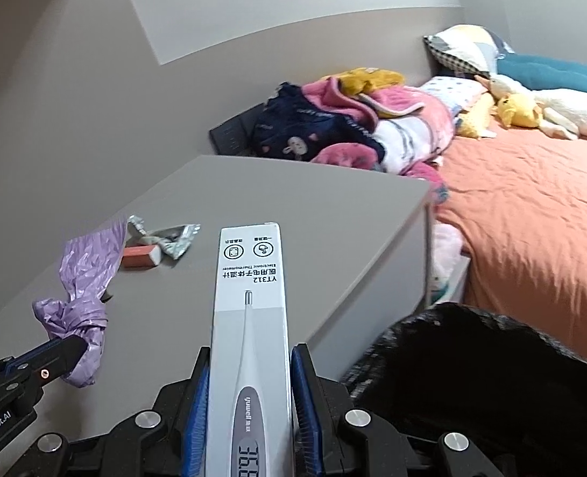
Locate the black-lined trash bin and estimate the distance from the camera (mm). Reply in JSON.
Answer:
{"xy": [522, 397], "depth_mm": 278}

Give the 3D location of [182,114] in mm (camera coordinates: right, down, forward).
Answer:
(-223, -265, 632)

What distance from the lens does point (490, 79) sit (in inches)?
49.56

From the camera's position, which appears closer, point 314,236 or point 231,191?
point 314,236

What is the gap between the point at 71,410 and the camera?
0.746ft

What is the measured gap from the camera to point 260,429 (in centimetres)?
8.5

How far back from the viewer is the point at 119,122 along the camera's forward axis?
1.759 feet

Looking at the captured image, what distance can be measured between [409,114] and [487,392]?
0.706 metres

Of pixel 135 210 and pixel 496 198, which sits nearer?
pixel 135 210

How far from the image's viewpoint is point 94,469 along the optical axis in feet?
0.169

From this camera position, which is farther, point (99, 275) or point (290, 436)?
point (99, 275)

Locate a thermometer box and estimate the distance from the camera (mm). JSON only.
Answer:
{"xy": [250, 343], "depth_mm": 106}

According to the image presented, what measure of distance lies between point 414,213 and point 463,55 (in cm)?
156.1

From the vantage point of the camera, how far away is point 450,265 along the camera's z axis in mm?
644

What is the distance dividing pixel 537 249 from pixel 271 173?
2.018 feet

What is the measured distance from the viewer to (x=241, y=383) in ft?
0.315

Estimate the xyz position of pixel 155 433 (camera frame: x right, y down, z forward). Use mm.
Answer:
(-33, 47, 64)

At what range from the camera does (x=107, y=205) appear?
0.560m

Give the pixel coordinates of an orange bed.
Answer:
(576, 246)

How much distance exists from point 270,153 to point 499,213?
1.879 ft
